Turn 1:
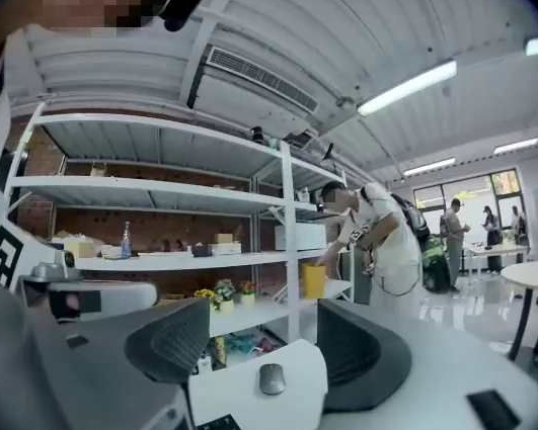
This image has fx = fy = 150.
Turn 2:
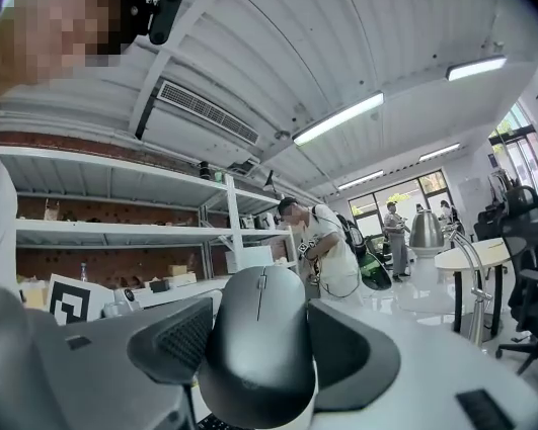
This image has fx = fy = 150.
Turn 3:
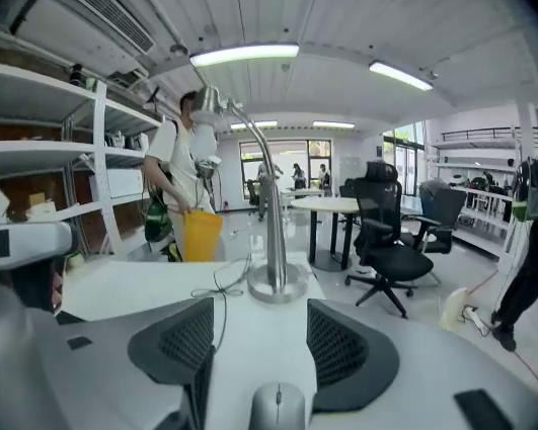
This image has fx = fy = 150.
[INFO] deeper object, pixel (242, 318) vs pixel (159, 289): Pixel (159, 289)
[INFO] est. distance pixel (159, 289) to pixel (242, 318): 0.27 m
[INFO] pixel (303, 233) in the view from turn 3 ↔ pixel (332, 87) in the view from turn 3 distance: 3.08 m
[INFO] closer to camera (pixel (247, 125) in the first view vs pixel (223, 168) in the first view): Pixel (223, 168) in the first view
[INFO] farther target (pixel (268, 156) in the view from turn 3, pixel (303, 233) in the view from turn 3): Pixel (303, 233) in the view from turn 3
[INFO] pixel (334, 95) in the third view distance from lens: 2.85 m
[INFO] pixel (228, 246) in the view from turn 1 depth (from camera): 1.16 m
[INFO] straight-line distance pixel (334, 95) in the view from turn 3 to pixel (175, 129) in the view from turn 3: 3.57 m
